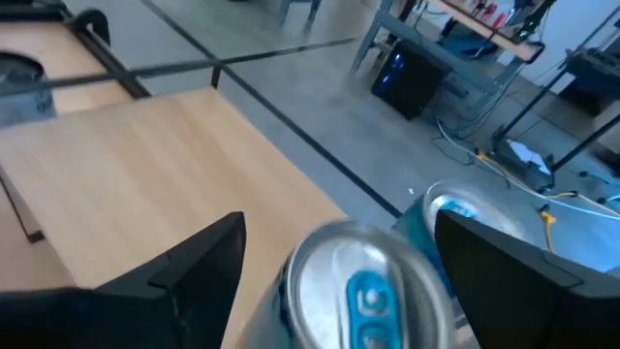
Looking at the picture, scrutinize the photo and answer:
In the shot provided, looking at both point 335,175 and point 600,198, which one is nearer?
point 335,175

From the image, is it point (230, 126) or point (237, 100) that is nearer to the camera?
point (230, 126)

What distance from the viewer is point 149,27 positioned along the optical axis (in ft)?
7.734

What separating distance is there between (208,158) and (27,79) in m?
0.162

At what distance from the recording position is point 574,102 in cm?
382.4

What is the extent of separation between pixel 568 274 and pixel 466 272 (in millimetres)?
27

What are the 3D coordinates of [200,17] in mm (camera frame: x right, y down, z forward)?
(-944, -1371, 2742)

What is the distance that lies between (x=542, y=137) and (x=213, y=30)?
3.632m

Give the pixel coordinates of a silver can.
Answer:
(363, 292)

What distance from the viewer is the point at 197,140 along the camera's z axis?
29.5 centimetres

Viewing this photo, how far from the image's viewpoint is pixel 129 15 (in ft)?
7.726

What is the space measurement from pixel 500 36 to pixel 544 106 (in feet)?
6.936

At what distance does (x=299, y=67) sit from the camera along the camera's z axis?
9.230 feet

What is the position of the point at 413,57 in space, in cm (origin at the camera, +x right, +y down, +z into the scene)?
(89.2, -98.1, 263.8)

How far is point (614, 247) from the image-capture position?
2.618 meters

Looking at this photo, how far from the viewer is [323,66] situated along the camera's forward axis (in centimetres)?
298.7

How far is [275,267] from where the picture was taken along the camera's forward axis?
0.775 ft
